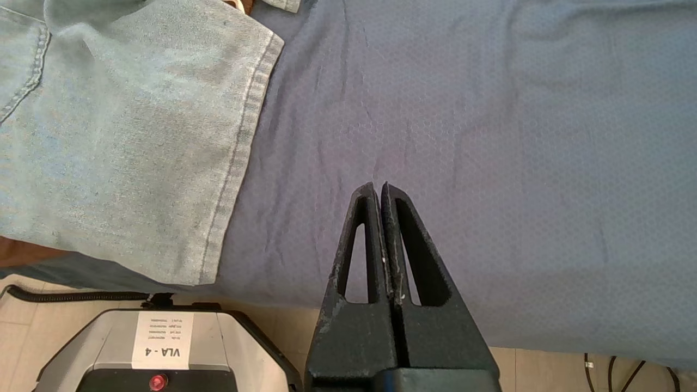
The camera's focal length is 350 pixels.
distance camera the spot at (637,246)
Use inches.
About 13.7 in.
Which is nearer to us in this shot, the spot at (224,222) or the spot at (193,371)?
The spot at (224,222).
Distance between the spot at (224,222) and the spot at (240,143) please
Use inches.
About 3.1 in.
